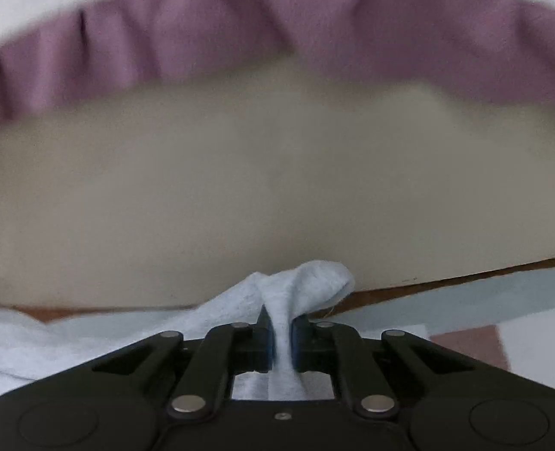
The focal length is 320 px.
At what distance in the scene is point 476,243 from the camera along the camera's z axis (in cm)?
16.2

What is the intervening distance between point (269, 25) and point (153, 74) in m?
0.054

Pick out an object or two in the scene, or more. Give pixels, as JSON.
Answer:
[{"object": "pale blue knit garment", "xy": [287, 293]}]

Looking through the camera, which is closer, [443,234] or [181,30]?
[181,30]

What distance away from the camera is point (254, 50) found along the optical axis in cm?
11.5

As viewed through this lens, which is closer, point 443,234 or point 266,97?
point 266,97

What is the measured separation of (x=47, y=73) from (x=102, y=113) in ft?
0.135

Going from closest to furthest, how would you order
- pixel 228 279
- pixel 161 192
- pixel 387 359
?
pixel 387 359, pixel 161 192, pixel 228 279

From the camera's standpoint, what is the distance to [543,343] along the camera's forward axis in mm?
97

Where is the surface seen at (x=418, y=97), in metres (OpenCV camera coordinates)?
(0.059, -0.055, 0.120)

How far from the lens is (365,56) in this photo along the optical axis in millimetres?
112

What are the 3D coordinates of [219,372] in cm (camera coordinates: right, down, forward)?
(-1.4, 3.4, 6.8)

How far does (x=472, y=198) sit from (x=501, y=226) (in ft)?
0.103

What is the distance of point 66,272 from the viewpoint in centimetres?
21.1

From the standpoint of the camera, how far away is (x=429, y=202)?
0.502ft

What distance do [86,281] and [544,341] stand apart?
11.31 inches

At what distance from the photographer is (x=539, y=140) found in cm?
12.0

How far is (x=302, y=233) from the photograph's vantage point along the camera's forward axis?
172 millimetres
